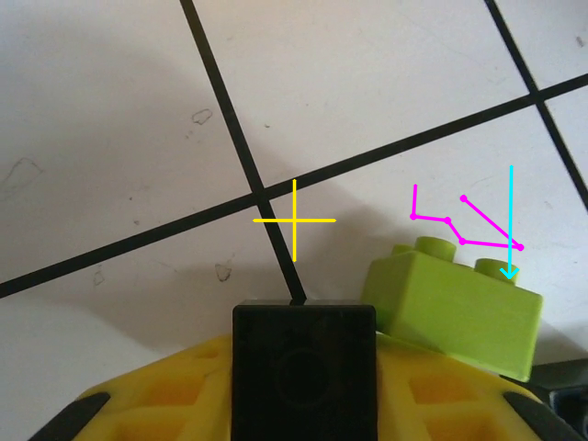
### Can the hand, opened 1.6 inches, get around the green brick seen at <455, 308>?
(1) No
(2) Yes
2

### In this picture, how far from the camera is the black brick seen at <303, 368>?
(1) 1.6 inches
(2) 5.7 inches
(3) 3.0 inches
3

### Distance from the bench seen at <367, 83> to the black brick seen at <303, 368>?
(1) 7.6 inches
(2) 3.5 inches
2

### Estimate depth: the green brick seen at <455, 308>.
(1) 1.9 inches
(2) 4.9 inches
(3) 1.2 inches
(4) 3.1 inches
4

